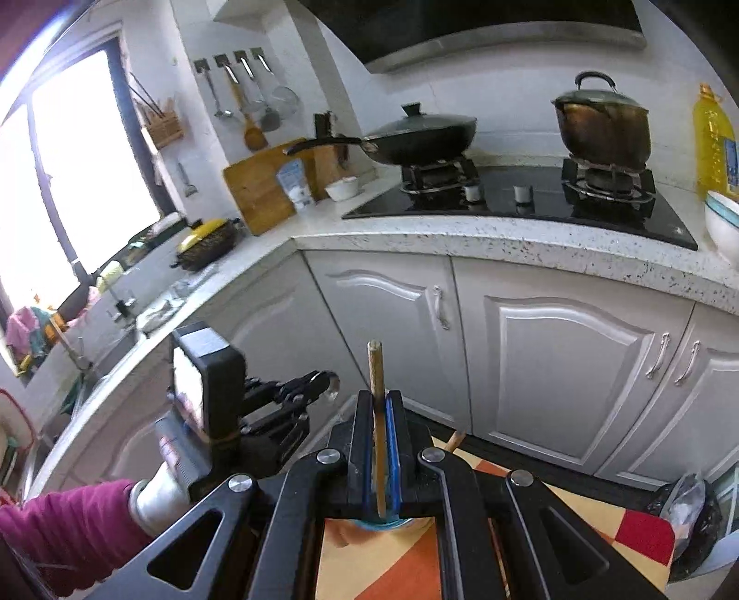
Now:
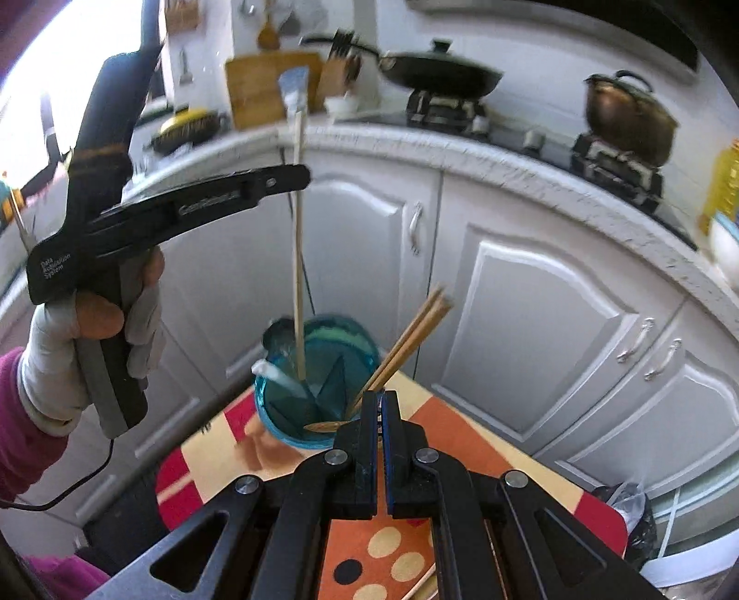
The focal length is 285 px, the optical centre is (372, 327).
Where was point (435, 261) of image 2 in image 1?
[465, 332]
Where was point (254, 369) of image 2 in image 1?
hidden
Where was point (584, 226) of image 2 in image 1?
[586, 273]
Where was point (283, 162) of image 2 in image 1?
[306, 262]
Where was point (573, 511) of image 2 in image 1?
[617, 529]
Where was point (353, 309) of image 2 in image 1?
[403, 381]
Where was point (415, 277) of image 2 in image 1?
[452, 347]
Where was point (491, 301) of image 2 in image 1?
[522, 356]
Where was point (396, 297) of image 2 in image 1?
[439, 366]
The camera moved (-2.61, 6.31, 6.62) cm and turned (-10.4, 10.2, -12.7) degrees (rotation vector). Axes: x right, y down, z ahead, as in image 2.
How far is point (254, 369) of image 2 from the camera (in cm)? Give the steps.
Same point in image 1: hidden, so can't triangulate
Estimated depth: about 23.3 cm
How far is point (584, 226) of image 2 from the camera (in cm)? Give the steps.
Same point in image 1: (586, 273)
Lens distortion: too large to triangulate
Estimated depth: about 29.7 cm
